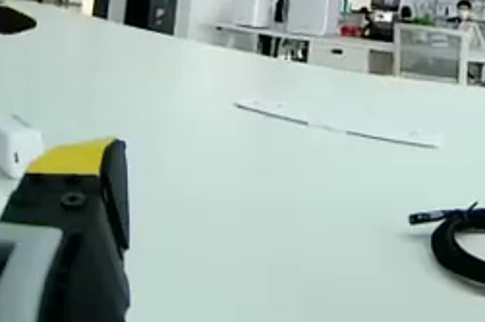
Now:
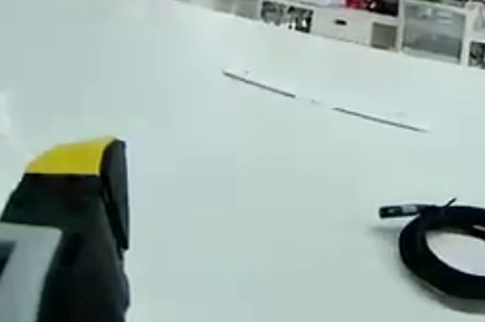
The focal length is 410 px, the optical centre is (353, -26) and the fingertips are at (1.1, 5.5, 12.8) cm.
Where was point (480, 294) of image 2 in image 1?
out of view
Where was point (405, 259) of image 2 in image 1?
[437, 256]
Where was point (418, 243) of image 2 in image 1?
[449, 242]
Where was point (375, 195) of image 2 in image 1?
[398, 206]
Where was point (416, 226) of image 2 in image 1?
[445, 228]
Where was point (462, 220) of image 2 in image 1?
out of view
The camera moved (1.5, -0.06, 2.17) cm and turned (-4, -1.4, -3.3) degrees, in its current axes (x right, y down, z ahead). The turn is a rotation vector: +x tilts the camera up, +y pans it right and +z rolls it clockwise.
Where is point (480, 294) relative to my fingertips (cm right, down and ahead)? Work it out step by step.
In image 1: out of view, so can't triangulate
Estimated depth ≈ 15.2 cm
Right of the camera ≈ 6.4 cm
Down from the camera ≈ 16.2 cm
Offset = (right, down, depth) - fingertips = (6.4, 16.2, 15.2) - (1.1, 5.5, 12.8) = (5.3, 10.7, 2.4) cm
Would the fingertips close on that exact spot? no
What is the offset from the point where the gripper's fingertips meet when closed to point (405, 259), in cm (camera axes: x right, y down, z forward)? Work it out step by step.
In image 1: (437, 256)
Lens distortion: too large to triangulate
Estimated depth ≈ 18.4 cm
Right of the camera ≈ 2.8 cm
Down from the camera ≈ 15.7 cm
Offset = (right, down, depth) - fingertips = (2.8, 15.7, 18.4) - (1.1, 5.5, 12.8) = (1.7, 10.2, 5.6) cm
Would the fingertips close on that exact spot? no
